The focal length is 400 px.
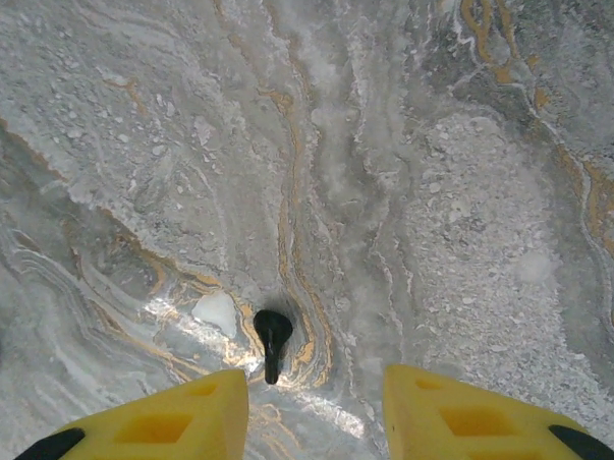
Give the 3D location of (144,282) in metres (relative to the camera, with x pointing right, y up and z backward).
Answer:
(-0.071, -0.023, -0.174)

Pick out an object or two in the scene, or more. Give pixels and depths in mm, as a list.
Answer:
- loose earbud [273,336]: 158 mm

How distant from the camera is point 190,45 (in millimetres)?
154

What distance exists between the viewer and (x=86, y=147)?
0.552ft

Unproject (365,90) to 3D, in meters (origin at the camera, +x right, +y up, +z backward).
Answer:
(0.021, 0.052, -0.147)

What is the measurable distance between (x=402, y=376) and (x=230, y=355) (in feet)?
0.35

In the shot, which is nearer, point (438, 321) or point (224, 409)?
point (224, 409)

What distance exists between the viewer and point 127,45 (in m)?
0.16

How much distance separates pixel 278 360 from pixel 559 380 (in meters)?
0.11

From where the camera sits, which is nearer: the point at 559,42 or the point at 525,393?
the point at 559,42

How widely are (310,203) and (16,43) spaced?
13.9 centimetres

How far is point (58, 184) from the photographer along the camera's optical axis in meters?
0.17

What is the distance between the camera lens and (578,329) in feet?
0.48

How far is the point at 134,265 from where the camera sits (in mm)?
173

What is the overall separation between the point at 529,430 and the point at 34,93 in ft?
0.67

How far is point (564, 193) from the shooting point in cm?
14.1

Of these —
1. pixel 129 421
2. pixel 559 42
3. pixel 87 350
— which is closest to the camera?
pixel 129 421

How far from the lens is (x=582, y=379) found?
15.0 cm
